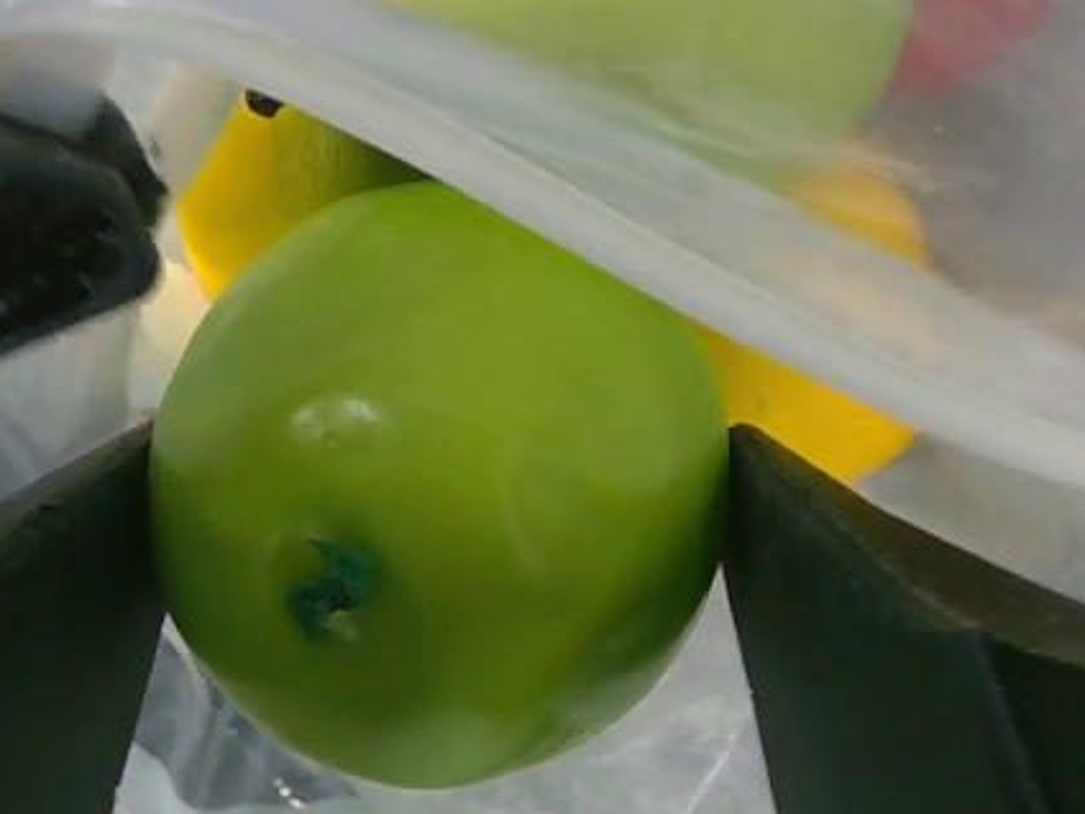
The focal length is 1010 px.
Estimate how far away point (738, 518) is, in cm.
13.6
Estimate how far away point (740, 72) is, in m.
0.153
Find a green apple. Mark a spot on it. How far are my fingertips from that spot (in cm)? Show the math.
Where the fingertips would meet: pixel (446, 445), depth ≈ 14.9 cm
Green apple: pixel (438, 451), depth ≈ 10.4 cm
Ahead = object depth - fingertip depth = 10.4 - 14.9 = -4.5 cm
Right of the fingertips ≈ 0.1 cm
Down from the fingertips ≈ -0.5 cm
Total distance = √(ahead² + right² + down²) = √((-4.5)² + 0.1² + (-0.5)²) = 4.5 cm
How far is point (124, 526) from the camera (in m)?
0.124
